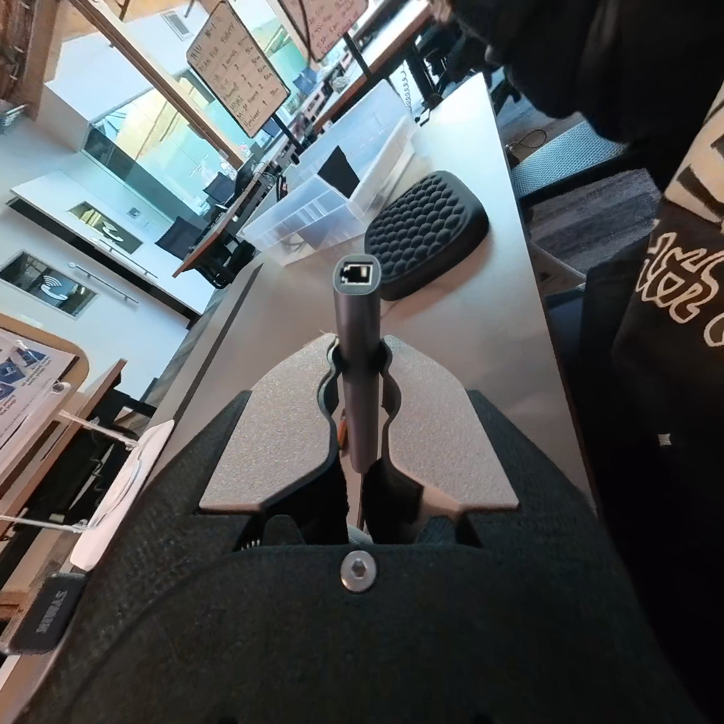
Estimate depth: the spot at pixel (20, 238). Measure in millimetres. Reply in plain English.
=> The range from the camera to the spot at pixel (20, 238) is 3648 mm.
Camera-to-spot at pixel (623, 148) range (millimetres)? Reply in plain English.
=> The camera depth at the spot at pixel (623, 148) is 277 mm.
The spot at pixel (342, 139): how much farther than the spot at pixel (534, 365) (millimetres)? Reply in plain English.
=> Subtracting the depth of the spot at pixel (534, 365) from that of the spot at pixel (342, 139) gives 369 mm.
